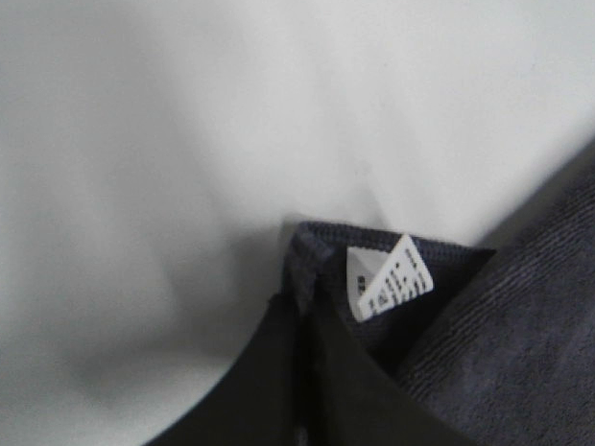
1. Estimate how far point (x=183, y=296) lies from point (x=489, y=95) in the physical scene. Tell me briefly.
The estimated distance from point (x=183, y=296) to point (x=489, y=95) is 0.115 m.
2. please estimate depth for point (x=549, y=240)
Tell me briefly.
Point (x=549, y=240) has a depth from the camera of 0.157 m.
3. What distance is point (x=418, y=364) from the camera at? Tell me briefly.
From the lens, point (x=418, y=364) is about 0.140 m away.
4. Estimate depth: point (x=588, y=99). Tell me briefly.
From the lens, point (x=588, y=99) is about 0.173 m away.
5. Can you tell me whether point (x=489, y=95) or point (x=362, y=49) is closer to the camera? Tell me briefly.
Weighing point (x=489, y=95) against point (x=362, y=49) for camera distance, the nearer is point (x=362, y=49).
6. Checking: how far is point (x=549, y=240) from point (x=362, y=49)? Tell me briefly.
Point (x=549, y=240) and point (x=362, y=49) sit about 0.088 m from each other.
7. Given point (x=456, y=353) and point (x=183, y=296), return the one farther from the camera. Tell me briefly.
Of point (x=456, y=353) and point (x=183, y=296), the more distant from the viewpoint is point (x=456, y=353).
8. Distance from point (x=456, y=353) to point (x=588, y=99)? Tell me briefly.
The actual distance between point (x=588, y=99) and point (x=456, y=353) is close to 0.107 m.
